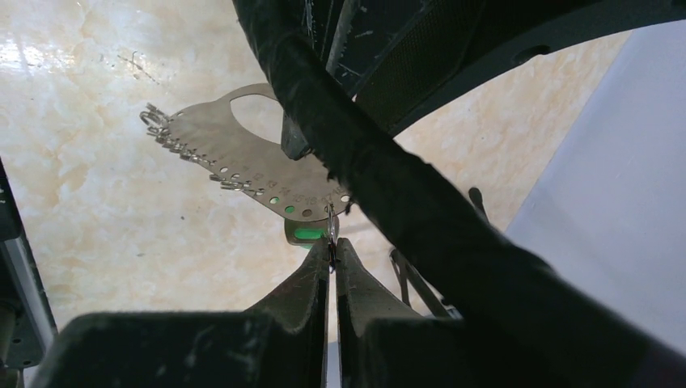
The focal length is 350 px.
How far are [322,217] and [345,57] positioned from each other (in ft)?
0.242

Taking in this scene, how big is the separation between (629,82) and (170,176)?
638mm

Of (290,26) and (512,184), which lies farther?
(512,184)

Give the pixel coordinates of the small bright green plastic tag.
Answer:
[310,234]

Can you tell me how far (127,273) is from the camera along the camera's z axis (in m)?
0.372

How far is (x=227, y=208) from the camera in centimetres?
37.7

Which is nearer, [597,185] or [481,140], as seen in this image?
[481,140]

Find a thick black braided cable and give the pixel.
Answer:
[396,202]

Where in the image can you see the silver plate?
(235, 153)

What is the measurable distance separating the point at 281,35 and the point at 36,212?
0.335 metres

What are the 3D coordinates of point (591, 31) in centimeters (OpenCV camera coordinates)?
(5.7, -3.8, 7.9)

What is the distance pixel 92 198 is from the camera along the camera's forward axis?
1.012ft

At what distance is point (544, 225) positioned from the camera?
0.647 meters

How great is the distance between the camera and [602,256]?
1.859ft

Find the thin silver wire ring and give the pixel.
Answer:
(331,220)

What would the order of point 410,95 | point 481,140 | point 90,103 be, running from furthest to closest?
1. point 481,140
2. point 90,103
3. point 410,95

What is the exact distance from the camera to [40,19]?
226 mm

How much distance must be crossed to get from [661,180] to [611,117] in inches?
4.55

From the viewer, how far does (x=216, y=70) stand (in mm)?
290

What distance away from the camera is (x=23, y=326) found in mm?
344

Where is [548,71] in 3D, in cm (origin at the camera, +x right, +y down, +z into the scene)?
(27.6, -16.7, 46.4)
